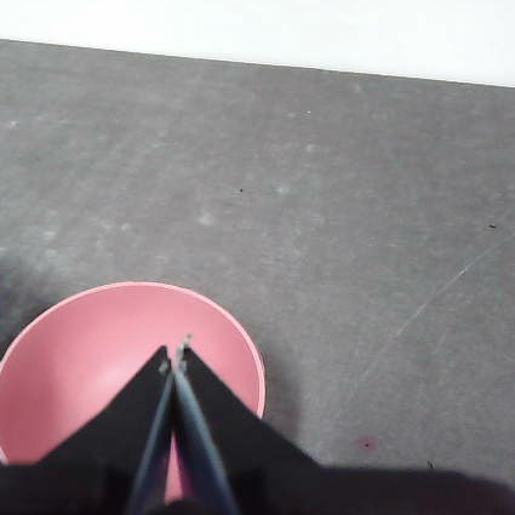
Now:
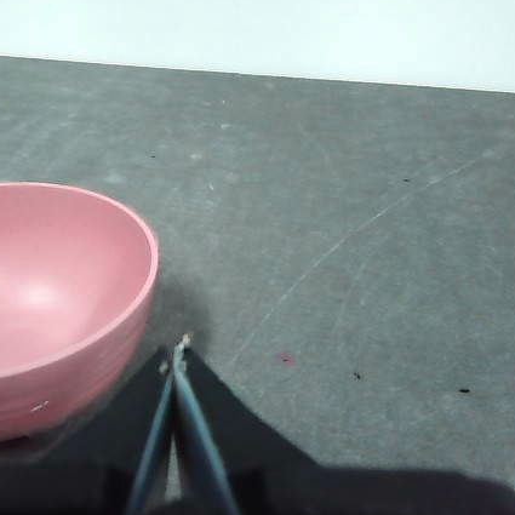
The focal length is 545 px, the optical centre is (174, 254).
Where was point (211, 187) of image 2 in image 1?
[298, 231]
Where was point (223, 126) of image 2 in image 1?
[309, 148]
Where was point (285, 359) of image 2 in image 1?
[366, 444]
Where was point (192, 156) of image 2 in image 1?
[279, 190]
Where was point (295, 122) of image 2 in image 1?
[382, 143]
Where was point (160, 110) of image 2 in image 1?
[246, 126]
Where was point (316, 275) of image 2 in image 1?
[398, 347]
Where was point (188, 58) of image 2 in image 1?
[273, 53]
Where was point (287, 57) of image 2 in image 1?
[377, 54]
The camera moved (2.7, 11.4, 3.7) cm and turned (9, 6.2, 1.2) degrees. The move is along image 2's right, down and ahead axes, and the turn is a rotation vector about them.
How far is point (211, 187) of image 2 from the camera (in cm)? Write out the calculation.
Match in image 1: (298, 231)
Lens distortion: small
With the camera's turn undone = (298, 231) rotated by (-9, -6.2, -1.2) degrees = (238, 315)
Shift in y = 315 - 187 = 128 px
Pixels from centre = 315 - 254 = 61 px
Depth = (focal length × move down - pixels from centre × move ahead) / shift = (545 × 11.4 - 61 × 3.7) / 128 = (6213 - 225.7) / 128 = 5987.3 / 128 = 46.8 cm
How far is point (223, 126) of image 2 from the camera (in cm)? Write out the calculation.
Match in image 1: (309, 148)
Lens distortion: small
With the camera's turn undone = (309, 148) rotated by (-9, -6.2, -1.2) degrees = (245, 234)
Shift in y = 234 - 126 = 108 px
Pixels from centre = 234 - 254 = -20 px
Depth = (focal length × move down - pixels from centre × move ahead) / shift = (545 × 11.4 - (-20) × 3.7) / 108 = (6213 - (-74)) / 108 = 6287 / 108 = 58.2 cm
